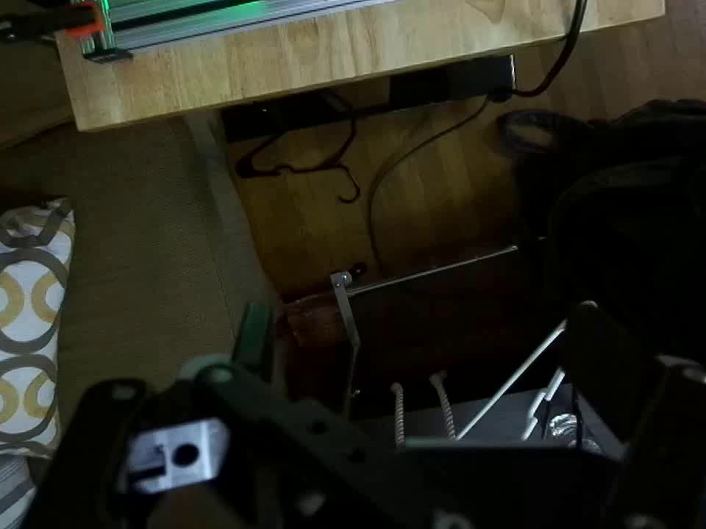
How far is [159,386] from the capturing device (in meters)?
0.912

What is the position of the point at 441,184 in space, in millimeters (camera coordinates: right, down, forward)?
(209, -190, 1301)

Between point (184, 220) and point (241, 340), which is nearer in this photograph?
point (241, 340)

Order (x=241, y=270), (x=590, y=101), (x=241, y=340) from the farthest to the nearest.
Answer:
1. (x=590, y=101)
2. (x=241, y=270)
3. (x=241, y=340)

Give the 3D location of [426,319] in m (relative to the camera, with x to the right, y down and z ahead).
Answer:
(0.182, 0.137, 1.359)

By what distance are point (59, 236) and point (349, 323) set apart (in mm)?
646

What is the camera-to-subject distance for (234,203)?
1.217 m

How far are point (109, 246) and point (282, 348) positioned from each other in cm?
56.4

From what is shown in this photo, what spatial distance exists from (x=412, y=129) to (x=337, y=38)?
71.3 centimetres

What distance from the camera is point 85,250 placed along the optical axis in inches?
34.43

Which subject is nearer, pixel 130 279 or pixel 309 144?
pixel 130 279

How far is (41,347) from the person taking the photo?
830 millimetres

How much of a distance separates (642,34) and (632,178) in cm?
49.1

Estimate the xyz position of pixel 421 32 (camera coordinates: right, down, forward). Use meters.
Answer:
(0.072, -0.247, 0.581)

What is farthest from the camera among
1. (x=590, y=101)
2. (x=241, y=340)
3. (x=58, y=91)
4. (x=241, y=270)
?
(x=590, y=101)

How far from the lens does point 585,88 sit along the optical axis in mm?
1263

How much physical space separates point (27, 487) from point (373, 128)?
1.037 metres

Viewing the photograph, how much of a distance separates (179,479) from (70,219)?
0.861 meters

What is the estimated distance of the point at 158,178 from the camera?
0.856m

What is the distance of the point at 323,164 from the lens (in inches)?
51.47

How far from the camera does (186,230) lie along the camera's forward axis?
2.870 ft

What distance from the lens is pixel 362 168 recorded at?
1.303 metres
